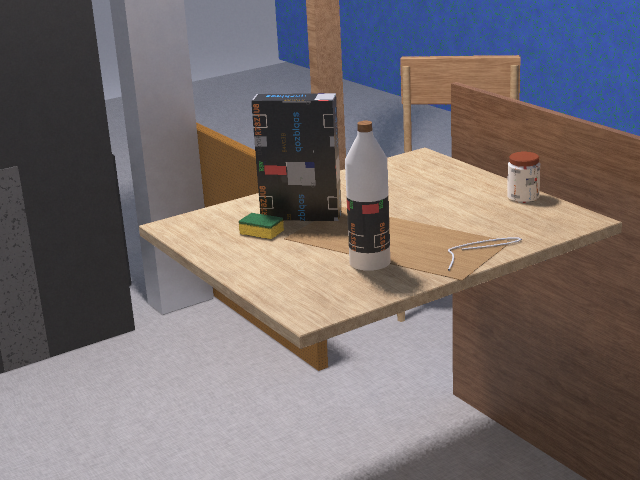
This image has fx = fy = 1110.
**How far does the camera sit from the sponge near (x=261, y=225)? No need to be exact.**
253 cm.

**Can you tell how far the spot at (x=278, y=180) is from the camera? No need to be exact.**
259 cm.

**closer to camera: the spot at (x=469, y=371) or the jar near (x=523, y=177)?**
The jar near (x=523, y=177).

**Measure the straight-line distance from the box near (x=297, y=156) to the sponge near (x=261, y=225). No need to be exact.**
18 cm.

